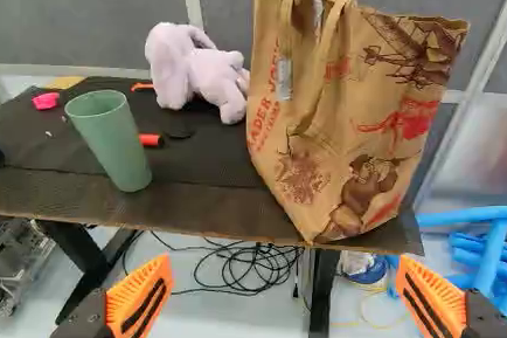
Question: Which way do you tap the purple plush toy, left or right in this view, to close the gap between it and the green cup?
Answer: Left.

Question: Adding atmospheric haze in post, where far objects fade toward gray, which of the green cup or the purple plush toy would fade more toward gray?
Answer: The purple plush toy.

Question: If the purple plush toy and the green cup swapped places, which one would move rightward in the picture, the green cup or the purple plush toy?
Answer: The green cup.

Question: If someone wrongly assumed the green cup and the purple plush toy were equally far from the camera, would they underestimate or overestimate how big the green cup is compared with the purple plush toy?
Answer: Overestimate.

